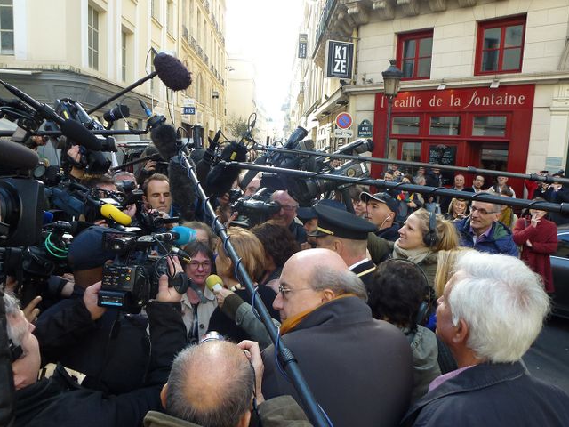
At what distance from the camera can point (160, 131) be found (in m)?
2.64

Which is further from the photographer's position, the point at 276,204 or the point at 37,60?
the point at 37,60

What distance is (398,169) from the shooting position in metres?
11.1

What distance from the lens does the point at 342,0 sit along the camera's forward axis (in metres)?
14.3

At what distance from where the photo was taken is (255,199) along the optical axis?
12.6 ft

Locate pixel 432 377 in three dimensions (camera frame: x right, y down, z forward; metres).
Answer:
(0.65, 0.72, 1.93)

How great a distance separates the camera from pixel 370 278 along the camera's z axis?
2609 millimetres

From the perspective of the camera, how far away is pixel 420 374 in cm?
194

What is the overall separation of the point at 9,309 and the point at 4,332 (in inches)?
14.9

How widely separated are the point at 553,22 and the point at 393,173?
5698 mm

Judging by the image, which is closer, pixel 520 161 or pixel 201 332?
pixel 201 332

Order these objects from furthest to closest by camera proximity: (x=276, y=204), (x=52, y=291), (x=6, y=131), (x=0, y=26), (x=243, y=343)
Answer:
(x=0, y=26) → (x=276, y=204) → (x=6, y=131) → (x=52, y=291) → (x=243, y=343)

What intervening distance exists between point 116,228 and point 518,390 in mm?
1724

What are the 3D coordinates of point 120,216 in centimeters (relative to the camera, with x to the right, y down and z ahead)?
(-76, 1, 203)

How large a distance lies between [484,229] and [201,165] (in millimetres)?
2970

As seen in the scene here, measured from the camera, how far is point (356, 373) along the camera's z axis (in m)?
1.66

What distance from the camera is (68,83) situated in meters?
11.3

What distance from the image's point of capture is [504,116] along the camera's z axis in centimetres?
1168

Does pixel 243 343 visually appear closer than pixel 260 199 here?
Yes

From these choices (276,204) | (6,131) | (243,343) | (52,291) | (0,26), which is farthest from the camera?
(0,26)

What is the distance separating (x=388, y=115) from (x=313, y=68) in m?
23.9

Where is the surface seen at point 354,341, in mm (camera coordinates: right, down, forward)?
(271, 496, 1713)

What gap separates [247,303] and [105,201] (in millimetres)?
974
